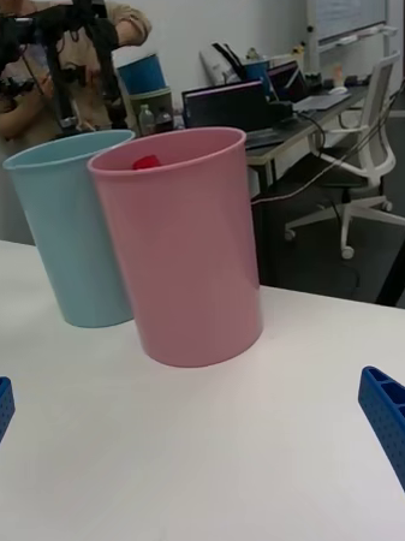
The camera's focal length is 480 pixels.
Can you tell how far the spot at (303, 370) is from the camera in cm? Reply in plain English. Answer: From where the picture was taken, the spot at (303, 370) is about 46.5 centimetres away.
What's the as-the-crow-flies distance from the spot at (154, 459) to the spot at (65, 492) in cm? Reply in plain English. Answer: The spot at (154, 459) and the spot at (65, 492) are 7.5 centimetres apart.
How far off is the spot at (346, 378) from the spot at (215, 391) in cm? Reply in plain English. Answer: The spot at (215, 391) and the spot at (346, 378) sit about 12.3 centimetres from each other.
